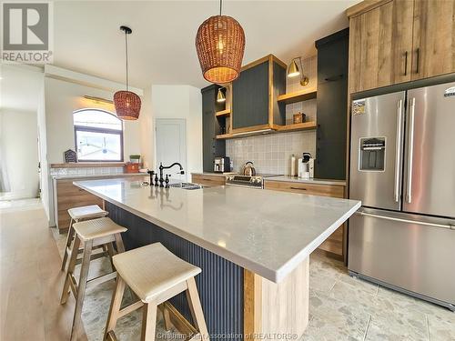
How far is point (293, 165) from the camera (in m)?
3.076
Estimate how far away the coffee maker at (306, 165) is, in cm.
277.1
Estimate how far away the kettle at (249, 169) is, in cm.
351.8
